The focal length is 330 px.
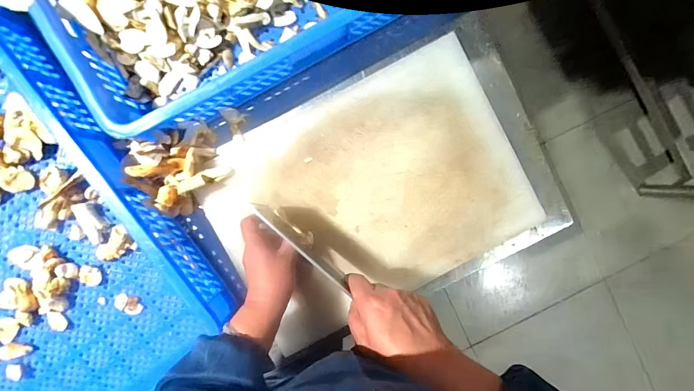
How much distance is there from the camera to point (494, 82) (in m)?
0.518

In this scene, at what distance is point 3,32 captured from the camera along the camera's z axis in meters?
0.455

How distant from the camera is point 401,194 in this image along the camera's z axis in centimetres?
50.5

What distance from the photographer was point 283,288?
400 millimetres

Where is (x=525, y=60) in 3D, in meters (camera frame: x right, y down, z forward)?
(0.762, -0.576, 1.405)

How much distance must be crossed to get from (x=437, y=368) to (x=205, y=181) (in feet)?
1.255

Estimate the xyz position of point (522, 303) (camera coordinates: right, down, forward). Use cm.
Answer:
(68.3, 42.0, 128.4)

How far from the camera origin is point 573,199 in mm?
1382

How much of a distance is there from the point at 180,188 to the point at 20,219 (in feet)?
0.886

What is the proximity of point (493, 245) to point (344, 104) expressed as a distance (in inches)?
12.67

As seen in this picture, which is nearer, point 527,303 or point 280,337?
point 280,337

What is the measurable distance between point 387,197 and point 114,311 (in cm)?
45.8

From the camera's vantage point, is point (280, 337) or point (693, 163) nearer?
point (280, 337)

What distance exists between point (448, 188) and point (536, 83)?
118.5 centimetres

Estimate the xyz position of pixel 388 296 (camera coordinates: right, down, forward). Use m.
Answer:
(0.043, 0.106, 0.343)

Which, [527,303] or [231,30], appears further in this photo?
[527,303]

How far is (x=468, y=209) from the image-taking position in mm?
504

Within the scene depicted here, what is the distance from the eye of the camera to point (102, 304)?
19.98 inches

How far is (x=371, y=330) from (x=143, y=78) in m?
0.471

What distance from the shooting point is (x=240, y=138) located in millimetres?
506

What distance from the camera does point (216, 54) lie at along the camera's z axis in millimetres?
487
